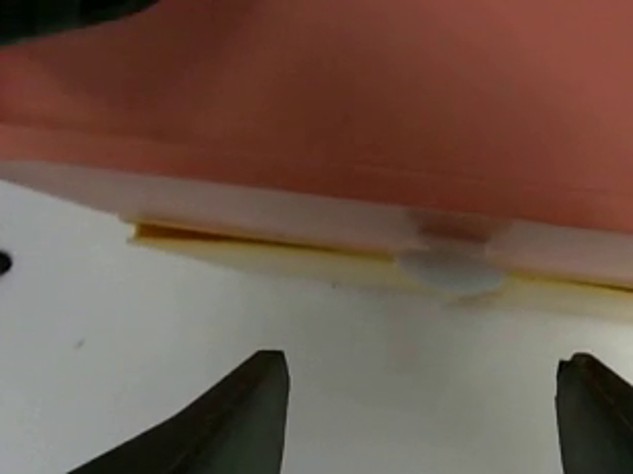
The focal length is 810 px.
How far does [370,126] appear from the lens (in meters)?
0.128

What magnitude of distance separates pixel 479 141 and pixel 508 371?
150mm

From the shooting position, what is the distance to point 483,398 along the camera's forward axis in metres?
0.257

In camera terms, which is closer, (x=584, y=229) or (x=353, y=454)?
(x=584, y=229)

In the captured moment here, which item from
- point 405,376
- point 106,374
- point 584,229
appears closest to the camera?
point 584,229

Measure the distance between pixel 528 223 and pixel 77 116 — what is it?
0.077 m

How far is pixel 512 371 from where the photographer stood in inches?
10.06

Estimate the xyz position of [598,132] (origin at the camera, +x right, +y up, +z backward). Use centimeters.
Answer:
(4.3, 1.6, -11.8)

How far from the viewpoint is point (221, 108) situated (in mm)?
135

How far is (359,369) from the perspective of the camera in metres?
0.269

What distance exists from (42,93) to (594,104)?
0.092 meters

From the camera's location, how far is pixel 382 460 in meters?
0.262

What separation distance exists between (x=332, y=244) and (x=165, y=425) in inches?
3.19

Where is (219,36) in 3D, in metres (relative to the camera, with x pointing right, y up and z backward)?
(-0.016, 0.033, -0.138)

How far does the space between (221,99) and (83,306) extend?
182mm

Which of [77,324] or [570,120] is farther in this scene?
[77,324]

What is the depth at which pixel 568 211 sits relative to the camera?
0.117m

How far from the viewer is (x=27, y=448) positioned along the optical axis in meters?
0.295

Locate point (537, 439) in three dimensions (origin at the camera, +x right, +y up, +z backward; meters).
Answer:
(0.070, -0.065, -0.250)

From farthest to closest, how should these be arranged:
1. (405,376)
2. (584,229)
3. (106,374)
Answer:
(106,374) → (405,376) → (584,229)

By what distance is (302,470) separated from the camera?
0.881ft

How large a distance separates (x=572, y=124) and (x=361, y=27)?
37 mm

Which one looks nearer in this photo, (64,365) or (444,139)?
(444,139)
